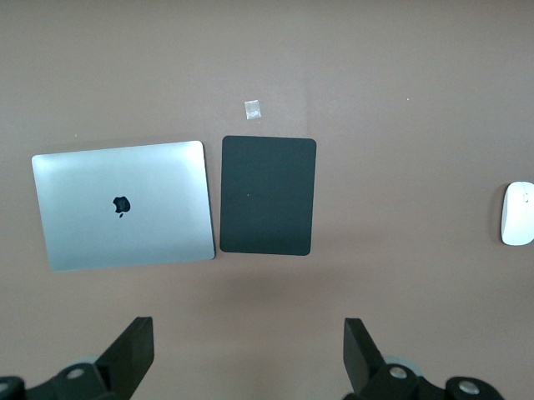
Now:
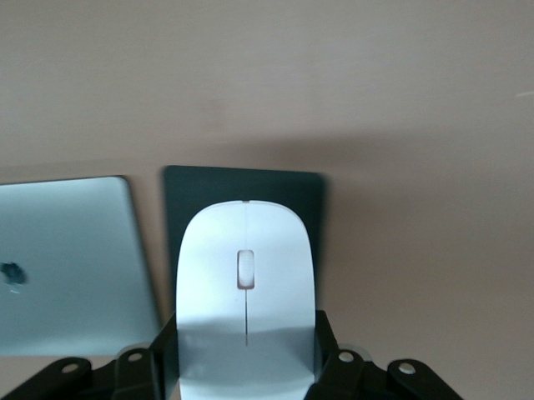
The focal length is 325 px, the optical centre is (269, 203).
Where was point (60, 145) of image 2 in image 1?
[165, 124]
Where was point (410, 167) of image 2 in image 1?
[358, 135]
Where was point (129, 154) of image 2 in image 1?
[206, 129]
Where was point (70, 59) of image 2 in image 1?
[179, 77]
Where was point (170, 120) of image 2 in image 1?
[231, 110]
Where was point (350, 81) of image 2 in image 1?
[325, 92]
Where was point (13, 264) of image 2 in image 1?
[123, 197]
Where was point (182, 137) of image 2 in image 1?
[237, 119]
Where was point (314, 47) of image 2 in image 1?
[308, 75]
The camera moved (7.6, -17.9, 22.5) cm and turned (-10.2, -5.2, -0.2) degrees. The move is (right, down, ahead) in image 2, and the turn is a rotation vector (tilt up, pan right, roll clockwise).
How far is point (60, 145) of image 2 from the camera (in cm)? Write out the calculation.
In image 1: (165, 124)
Lens distortion: small
Corrected for the turn = (165, 124) rotated by (10.2, 5.2, 0.2) degrees = (192, 62)
Parallax in x = 192 - 60 = 132 px
Pixels from centre = 192 - 269 = -77 px
Depth = (focal length * move right - pixels from centre * move ahead) / parallax = (325 * 7.6 - (-77) * 22.5) / 132 = (2470 - (-1732.5)) / 132 = 4202.5 / 132 = 31.8 cm
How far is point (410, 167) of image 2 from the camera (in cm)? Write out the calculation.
In image 1: (358, 135)
Lens distortion: small
Corrected for the turn = (358, 135) rotated by (10.2, 5.2, 0.2) degrees = (397, 69)
Parallax in y = 69 - 167 = -98 px
Pixels from centre = 69 - 203 = -134 px
Depth = (focal length * move down - pixels from centre * move ahead) / parallax = (325 * (-17.9) - (-134) * 22.5) / (-98) = (-5817.5 - (-3015)) / (-98) = -2802.5 / (-98) = 28.6 cm
